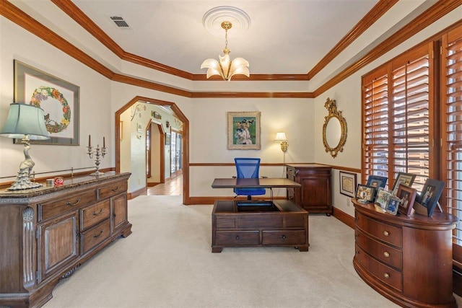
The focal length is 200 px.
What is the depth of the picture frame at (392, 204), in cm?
179.5
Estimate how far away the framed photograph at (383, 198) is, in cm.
196.9
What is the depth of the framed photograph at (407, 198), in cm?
177.4
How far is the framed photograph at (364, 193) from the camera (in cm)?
218.0
